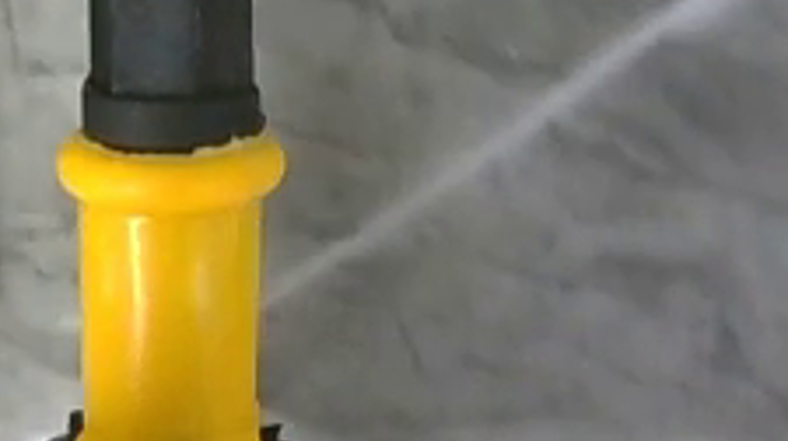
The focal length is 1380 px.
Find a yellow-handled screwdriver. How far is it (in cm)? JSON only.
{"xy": [169, 169], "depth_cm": 10.9}
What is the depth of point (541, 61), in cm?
13.2
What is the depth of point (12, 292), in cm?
15.8
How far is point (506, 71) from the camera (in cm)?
13.3
